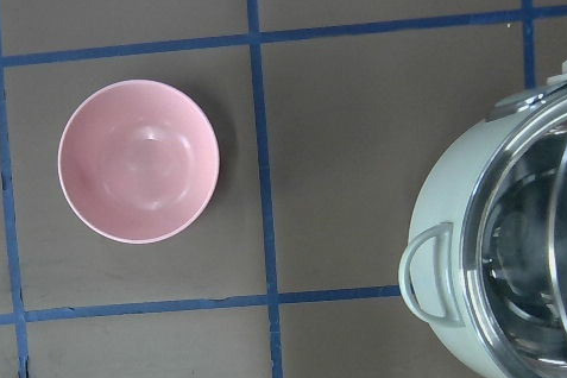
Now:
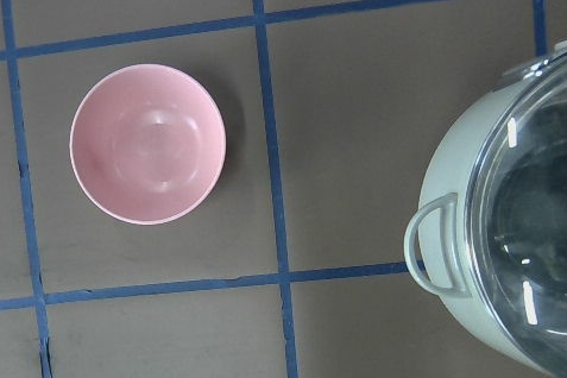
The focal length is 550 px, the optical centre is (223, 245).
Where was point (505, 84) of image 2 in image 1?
[499, 116]
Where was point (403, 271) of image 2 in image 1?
[391, 295]
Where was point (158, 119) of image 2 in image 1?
[150, 135]
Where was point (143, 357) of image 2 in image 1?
[126, 377]
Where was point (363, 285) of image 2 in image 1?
[351, 309]
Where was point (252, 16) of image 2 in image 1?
[247, 34]
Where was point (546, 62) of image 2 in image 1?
[540, 96]
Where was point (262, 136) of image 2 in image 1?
[253, 155]
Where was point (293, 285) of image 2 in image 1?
[281, 307]
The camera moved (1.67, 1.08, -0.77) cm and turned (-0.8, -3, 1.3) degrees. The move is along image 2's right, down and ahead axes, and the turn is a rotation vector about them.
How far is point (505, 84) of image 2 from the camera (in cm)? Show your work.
Same point in image 1: (499, 116)
Lens distortion: small
With the camera's turn undone = (499, 116) rotated by (0.8, 3, -1.3) degrees = (534, 97)
Parallax in x = 534 - 505 = 29 px
Pixels from centre = 534 - 223 = 311 px
Depth = (focal length * move right - pixels from centre * move ahead) / parallax = (550 * 1.67 - 311 * (-0.77)) / 29 = (918.5 - (-239.47)) / 29 = 1157.97 / 29 = 39.9 cm
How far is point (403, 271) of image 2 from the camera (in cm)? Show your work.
Same point in image 1: (391, 295)
Lens distortion: small
With the camera's turn undone = (391, 295) rotated by (0.8, 3, -1.3) degrees = (424, 284)
Parallax in x = 424 - 403 = 21 px
Pixels from centre = 424 - 223 = 201 px
Depth = (focal length * move right - pixels from centre * move ahead) / parallax = (550 * 1.67 - 201 * (-0.77)) / 21 = (918.5 - (-154.77)) / 21 = 1073.27 / 21 = 51.1 cm
